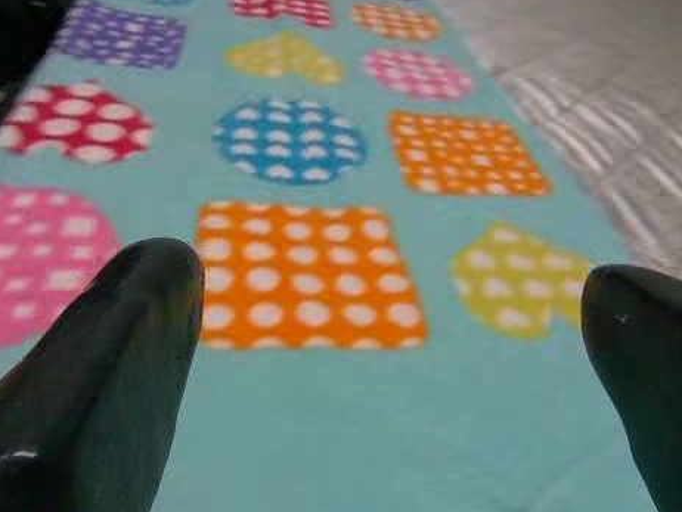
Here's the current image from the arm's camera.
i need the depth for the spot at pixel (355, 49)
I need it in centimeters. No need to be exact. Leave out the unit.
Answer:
72
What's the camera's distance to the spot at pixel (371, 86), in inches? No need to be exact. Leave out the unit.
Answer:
25
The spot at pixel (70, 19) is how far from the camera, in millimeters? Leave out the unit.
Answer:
634
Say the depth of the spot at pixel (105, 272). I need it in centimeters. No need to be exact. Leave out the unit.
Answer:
9
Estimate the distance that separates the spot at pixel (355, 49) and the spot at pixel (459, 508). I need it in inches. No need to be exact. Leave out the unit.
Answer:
23
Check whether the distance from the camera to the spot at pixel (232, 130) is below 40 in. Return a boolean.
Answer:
true
